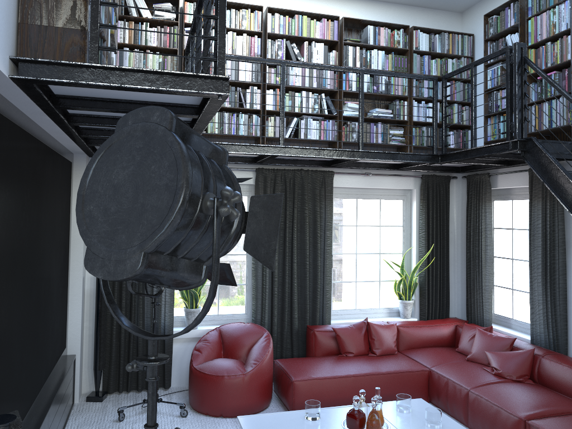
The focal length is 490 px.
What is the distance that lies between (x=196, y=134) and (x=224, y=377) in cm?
387

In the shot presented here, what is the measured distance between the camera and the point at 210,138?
18.1 feet

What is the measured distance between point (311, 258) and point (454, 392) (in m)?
2.01

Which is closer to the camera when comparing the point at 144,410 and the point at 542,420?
the point at 542,420

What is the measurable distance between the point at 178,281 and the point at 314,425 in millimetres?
3189

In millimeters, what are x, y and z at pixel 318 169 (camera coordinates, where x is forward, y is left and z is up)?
(5847, -379, 297)

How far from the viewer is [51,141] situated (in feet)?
12.1

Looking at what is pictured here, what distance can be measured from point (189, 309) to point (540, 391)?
3.41 m

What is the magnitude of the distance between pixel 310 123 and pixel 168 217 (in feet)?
15.4

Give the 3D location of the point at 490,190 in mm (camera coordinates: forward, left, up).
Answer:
(5749, -2371, 52)

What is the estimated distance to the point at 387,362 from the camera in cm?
506

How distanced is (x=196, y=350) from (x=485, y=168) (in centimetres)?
386

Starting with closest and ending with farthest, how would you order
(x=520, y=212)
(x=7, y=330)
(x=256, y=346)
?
(x=7, y=330) < (x=256, y=346) < (x=520, y=212)

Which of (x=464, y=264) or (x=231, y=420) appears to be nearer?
(x=231, y=420)

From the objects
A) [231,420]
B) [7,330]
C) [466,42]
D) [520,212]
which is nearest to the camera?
[7,330]

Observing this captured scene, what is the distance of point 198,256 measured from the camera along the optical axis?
43.4 inches

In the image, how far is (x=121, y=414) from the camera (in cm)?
439

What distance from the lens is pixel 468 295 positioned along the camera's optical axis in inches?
235

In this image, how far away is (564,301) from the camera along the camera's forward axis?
15.5 feet

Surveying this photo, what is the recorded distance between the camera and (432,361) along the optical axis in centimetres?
512

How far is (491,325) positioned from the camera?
5.69 metres

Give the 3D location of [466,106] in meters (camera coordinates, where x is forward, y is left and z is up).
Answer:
(6.13, -2.24, 1.09)

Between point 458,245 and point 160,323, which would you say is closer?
point 160,323
